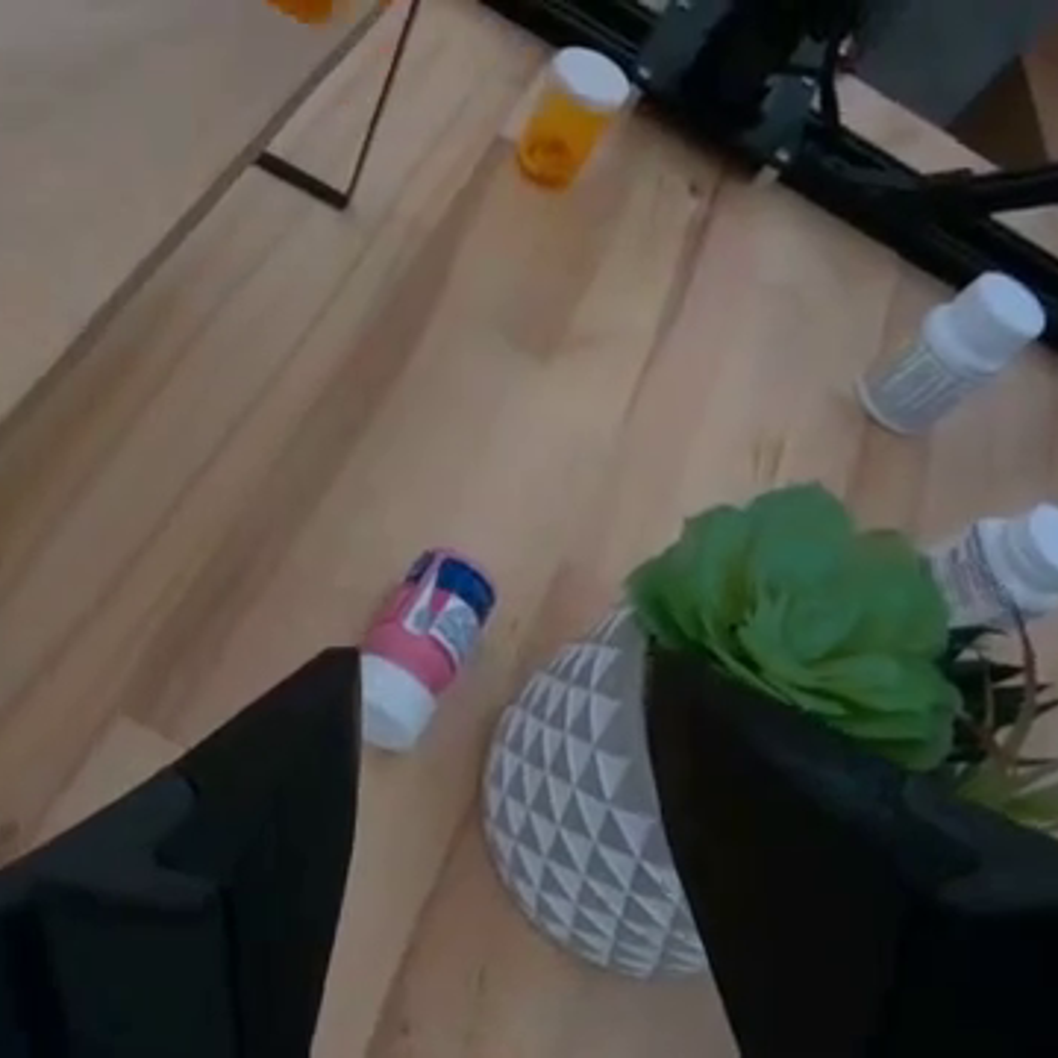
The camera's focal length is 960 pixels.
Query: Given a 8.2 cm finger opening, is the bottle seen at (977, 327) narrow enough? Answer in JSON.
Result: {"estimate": true}
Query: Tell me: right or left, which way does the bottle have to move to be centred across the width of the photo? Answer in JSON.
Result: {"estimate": "left"}
